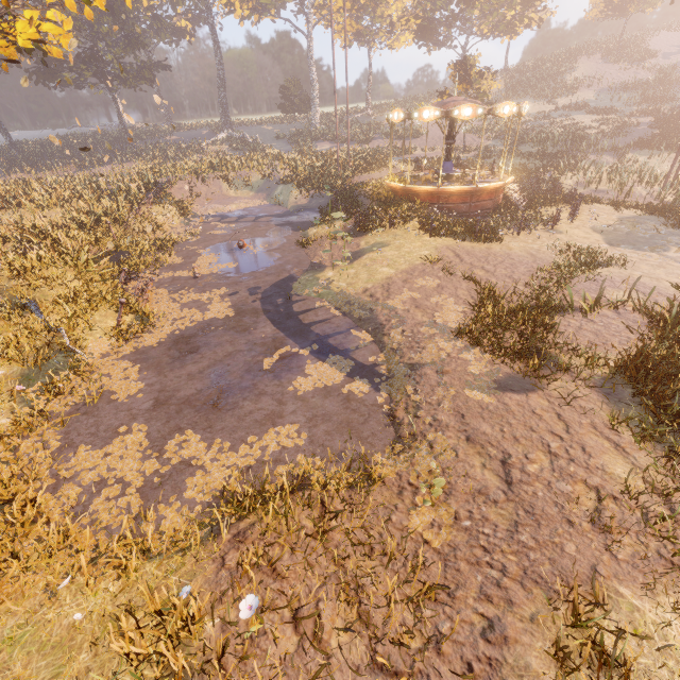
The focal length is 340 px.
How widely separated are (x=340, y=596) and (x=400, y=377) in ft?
15.2

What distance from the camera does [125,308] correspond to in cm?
1155

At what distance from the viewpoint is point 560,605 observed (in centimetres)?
385

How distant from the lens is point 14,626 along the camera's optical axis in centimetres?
410

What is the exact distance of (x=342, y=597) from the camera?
13.0 feet

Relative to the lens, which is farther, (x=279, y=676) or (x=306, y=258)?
(x=306, y=258)

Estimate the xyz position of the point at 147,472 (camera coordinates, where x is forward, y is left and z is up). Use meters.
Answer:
(6.33, 3.59, -2.46)

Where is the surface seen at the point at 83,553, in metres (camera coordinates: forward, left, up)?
(4.96, 3.74, -3.11)

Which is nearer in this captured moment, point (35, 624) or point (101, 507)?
point (35, 624)

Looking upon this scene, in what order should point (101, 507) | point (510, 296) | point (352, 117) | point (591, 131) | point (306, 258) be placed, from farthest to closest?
point (352, 117)
point (591, 131)
point (306, 258)
point (510, 296)
point (101, 507)

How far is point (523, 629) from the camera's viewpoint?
3760 mm

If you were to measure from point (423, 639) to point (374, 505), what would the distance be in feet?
5.86

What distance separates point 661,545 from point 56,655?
750 centimetres

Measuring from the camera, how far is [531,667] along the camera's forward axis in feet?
11.4

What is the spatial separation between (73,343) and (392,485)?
9.51m

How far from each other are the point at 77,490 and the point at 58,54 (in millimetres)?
16107

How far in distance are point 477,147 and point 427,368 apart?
36.0 meters

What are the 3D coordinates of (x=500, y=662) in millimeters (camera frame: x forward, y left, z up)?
(3604, -1706, -3418)

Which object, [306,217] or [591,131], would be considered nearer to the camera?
[306,217]

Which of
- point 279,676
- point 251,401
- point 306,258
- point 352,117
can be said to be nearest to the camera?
point 279,676

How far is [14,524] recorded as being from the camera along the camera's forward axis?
5.49 meters

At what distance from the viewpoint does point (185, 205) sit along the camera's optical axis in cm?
2388

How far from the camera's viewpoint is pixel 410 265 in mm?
13031
